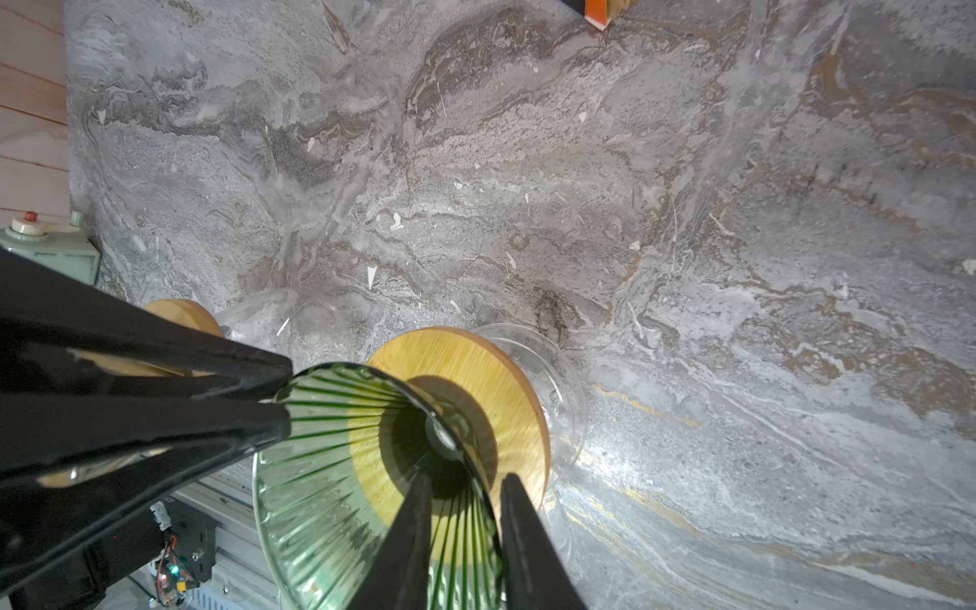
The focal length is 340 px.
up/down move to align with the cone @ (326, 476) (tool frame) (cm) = 3.5 down
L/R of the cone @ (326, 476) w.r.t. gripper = left
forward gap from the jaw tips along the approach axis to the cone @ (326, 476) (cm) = 3.2
